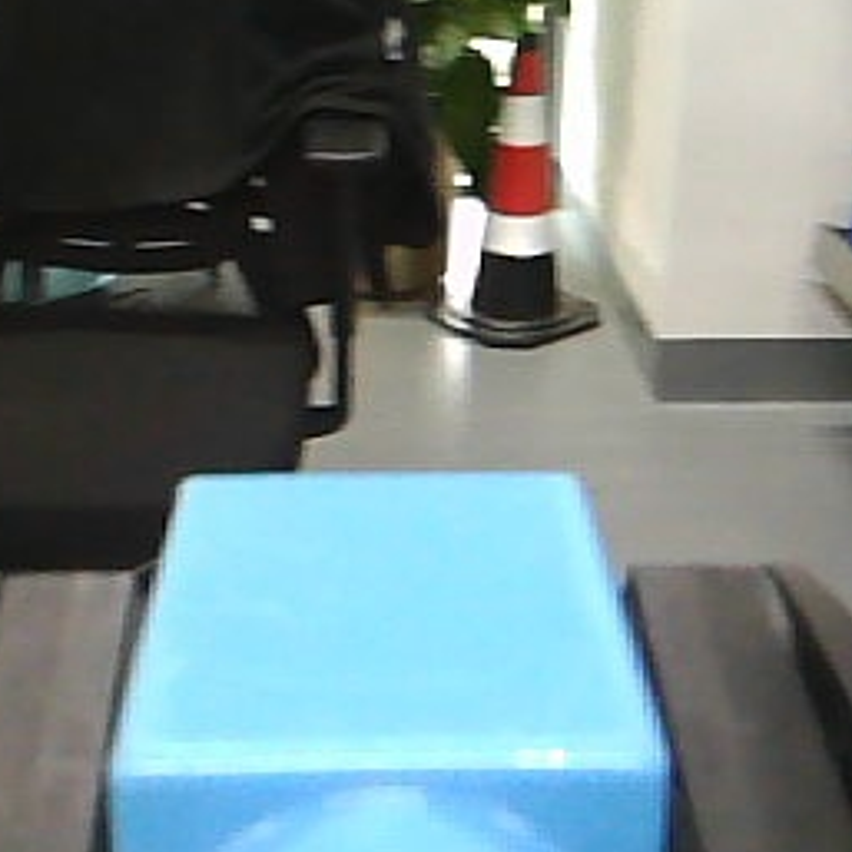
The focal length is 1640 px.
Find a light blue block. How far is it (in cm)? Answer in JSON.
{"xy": [382, 793], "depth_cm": 8.4}
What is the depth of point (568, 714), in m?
0.089
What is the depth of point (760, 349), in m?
2.542
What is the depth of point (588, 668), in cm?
9.3
